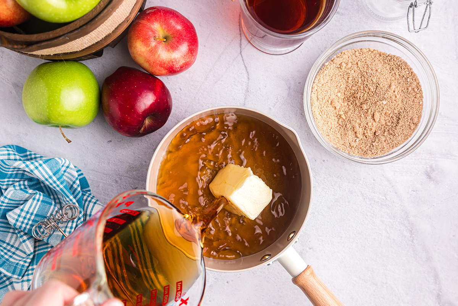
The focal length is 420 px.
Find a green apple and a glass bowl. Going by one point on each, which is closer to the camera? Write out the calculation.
Green apple: at (62, 94), depth ≈ 39.1 cm
Glass bowl: at (399, 51), depth ≈ 46.9 cm
Compare the depths: 39.1 < 46.9
Closer: green apple
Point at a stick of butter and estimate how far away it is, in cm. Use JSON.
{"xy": [241, 191], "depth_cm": 38.6}
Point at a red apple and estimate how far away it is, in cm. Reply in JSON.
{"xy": [163, 41], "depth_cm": 41.2}
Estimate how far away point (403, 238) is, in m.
0.476
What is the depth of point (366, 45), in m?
0.470
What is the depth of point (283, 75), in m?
0.457
